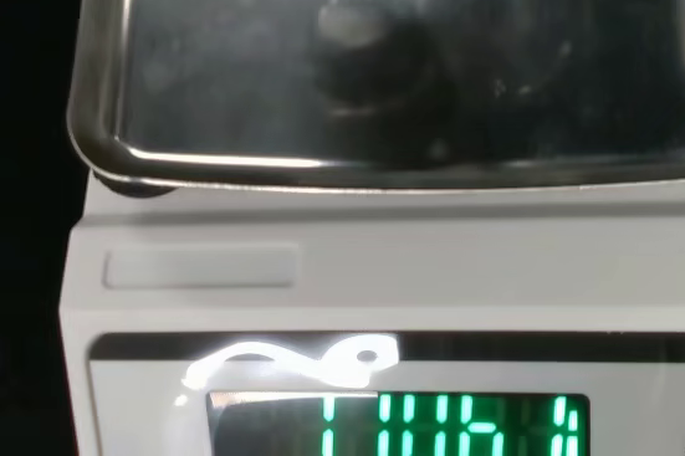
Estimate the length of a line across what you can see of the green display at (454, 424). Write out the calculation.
Real span ≈ 7.6 cm
Opposite edges: (211, 424), (587, 424)
Span in pixels = 587 - 211 = 376 px
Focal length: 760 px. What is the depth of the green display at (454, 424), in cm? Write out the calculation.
Depth = focal length × real span / span in pixels = 760 × 7.6 / 376 = 15.4 cm
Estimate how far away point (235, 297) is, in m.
0.155
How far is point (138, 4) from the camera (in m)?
0.153
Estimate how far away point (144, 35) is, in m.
0.151
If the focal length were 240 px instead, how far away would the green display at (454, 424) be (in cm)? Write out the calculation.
Depth = focal length × real span / span in pixels = 240 × 7.6 / 376 = 4.9 cm
